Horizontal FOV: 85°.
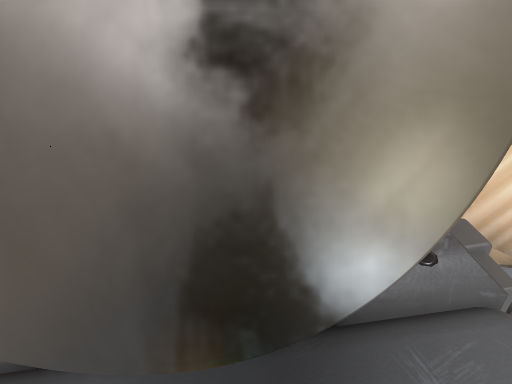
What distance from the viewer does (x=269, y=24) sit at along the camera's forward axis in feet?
0.06

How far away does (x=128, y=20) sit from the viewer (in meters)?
0.02

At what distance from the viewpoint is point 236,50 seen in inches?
0.74

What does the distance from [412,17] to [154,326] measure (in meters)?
0.04

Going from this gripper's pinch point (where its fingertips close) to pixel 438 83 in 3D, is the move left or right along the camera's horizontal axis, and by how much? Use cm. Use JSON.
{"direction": "right", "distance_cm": 2.4}

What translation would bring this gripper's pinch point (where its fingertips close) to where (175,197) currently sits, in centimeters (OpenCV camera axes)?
(0.4, 1.3, -12.8)

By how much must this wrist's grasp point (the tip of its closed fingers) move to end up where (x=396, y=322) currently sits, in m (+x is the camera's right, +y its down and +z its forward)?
(0.035, 0.035, -0.103)

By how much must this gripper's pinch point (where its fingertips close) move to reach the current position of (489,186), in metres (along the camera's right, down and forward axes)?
(0.173, 0.009, 0.043)

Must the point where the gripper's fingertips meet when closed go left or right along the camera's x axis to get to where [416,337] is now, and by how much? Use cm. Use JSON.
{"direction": "right", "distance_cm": 3.7}

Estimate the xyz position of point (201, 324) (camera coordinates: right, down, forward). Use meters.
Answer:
(-0.006, 0.015, 0.033)

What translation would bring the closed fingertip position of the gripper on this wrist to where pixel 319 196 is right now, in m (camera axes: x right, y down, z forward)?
(0.017, 0.013, -0.127)

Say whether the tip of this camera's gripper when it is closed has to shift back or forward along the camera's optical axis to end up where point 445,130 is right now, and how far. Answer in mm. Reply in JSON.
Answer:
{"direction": "back", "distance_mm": 130}

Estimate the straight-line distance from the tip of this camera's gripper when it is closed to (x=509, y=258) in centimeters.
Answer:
20.6

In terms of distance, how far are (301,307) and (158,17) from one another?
0.099 feet

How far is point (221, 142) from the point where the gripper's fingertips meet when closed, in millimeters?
130

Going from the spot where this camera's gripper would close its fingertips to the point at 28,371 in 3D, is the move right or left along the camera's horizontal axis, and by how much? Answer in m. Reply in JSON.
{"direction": "left", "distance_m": 0.032}

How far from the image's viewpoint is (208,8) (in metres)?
0.02

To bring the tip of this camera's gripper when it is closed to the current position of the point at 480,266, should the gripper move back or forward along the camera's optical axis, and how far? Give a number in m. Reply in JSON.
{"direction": "back", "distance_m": 0.097}

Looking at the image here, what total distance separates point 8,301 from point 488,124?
0.05 metres
